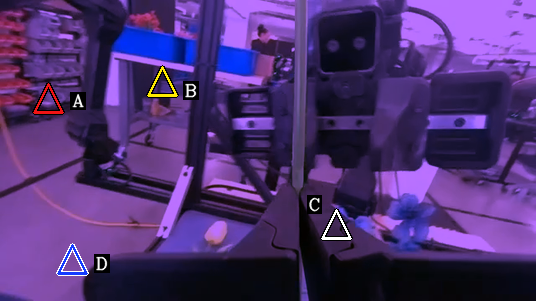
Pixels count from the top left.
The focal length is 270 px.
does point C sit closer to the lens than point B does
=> yep
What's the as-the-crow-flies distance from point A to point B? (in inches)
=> 63.6 in
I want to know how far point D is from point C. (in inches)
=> 73.7 in
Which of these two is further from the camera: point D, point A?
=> point A
